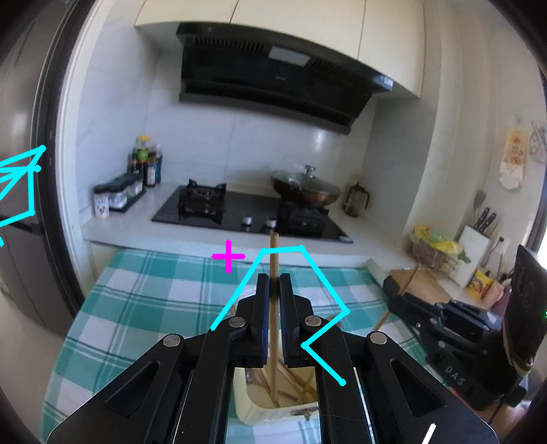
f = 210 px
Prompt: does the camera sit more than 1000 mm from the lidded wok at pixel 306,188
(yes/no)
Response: no

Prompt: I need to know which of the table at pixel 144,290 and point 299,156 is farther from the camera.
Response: point 299,156

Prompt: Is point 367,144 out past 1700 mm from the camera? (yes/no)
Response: no

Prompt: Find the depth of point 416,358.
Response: 361 mm

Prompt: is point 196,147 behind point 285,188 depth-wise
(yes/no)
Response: yes

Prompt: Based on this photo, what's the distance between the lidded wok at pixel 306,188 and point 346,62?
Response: 540 mm

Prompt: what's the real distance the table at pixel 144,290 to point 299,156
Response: 967 mm

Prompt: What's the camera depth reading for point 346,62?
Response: 591 mm

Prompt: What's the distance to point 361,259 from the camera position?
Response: 712 mm

